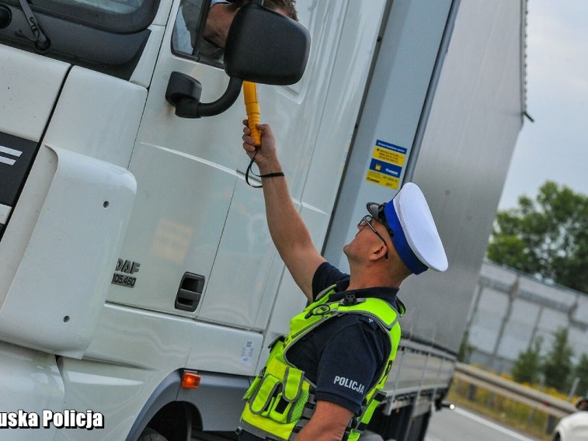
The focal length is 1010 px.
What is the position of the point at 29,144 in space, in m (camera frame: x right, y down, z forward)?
(-0.77, -0.22, 2.92)

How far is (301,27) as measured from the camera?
3.13m

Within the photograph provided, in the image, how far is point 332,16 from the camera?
4.22 m

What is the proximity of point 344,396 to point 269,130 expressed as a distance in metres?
1.11

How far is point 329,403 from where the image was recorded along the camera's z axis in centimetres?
305

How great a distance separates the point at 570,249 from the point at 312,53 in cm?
7278

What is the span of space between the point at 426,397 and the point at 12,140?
644cm

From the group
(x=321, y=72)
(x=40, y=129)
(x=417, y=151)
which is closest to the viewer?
(x=40, y=129)

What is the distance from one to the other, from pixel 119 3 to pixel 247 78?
459 millimetres

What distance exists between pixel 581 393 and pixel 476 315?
12.8 ft

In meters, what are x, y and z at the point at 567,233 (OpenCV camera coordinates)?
(20.26, 0.95, 74.87)

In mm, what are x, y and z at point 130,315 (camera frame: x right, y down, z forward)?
(-538, 314, 3320)

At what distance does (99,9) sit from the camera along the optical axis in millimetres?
3073

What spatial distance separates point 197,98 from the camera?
329 cm

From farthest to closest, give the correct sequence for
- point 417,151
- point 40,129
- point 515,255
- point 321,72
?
point 515,255 → point 417,151 → point 321,72 → point 40,129

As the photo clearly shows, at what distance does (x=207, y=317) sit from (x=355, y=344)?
80 centimetres

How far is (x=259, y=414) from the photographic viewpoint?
11.0 ft

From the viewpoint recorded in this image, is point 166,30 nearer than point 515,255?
Yes

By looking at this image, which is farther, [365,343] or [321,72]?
[321,72]

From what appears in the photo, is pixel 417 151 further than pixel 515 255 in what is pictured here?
No

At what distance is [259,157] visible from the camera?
148 inches

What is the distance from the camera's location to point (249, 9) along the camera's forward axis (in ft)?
10.1

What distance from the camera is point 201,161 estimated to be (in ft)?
11.3
